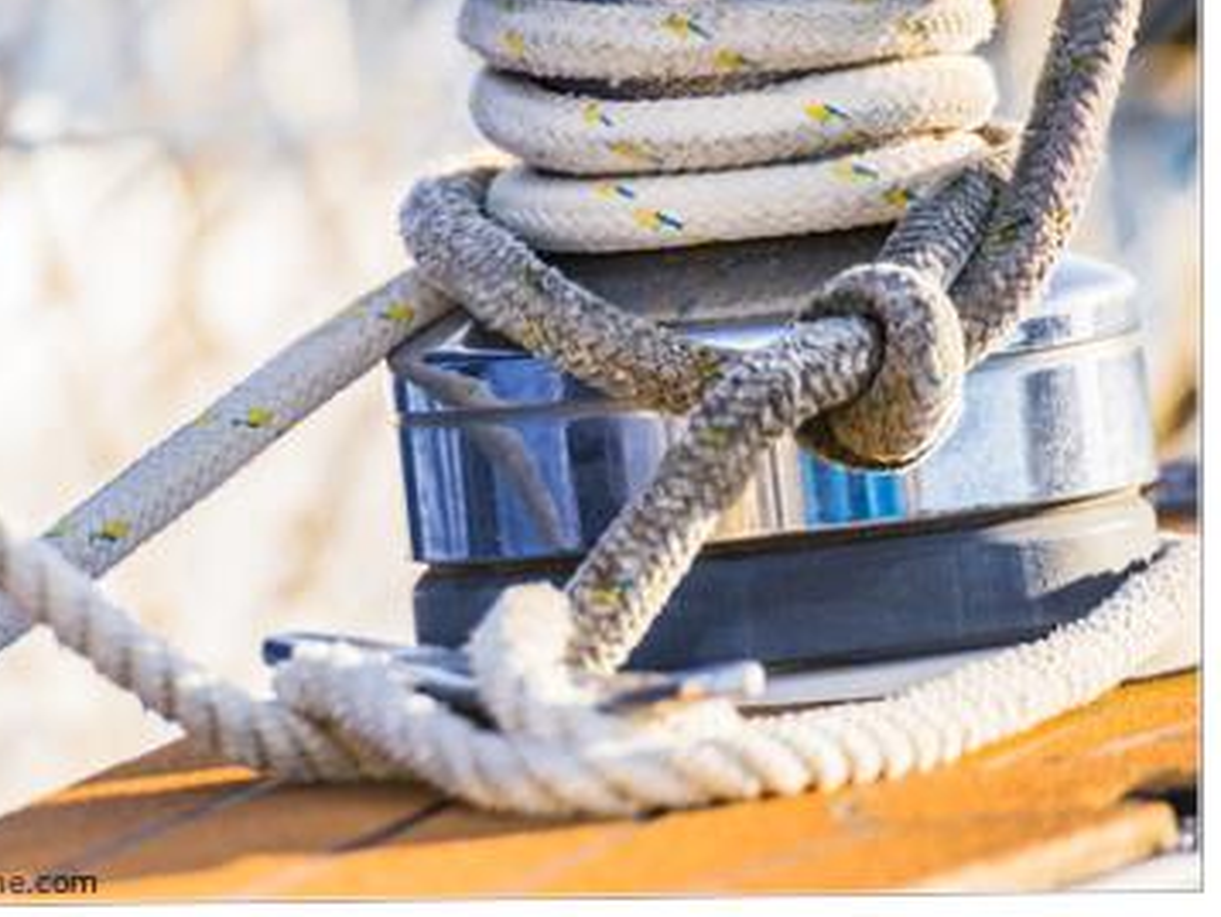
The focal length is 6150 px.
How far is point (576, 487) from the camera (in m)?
1.124
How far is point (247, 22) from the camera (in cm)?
151.3
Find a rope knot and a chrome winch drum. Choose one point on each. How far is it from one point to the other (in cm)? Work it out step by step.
Rope knot: pixel (897, 371), depth: about 108.4 cm
Chrome winch drum: pixel (802, 508), depth: about 111.9 cm
Difference in the image plane: about 2.9 cm
Depth difference = 111.9 - 108.4 = 3.5 cm
Distance = sqrt(difference in the image plane^2 + depth difference^2) = sqrt(2.9^2 + 3.5^2) = 4.5 cm
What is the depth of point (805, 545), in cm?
112.3
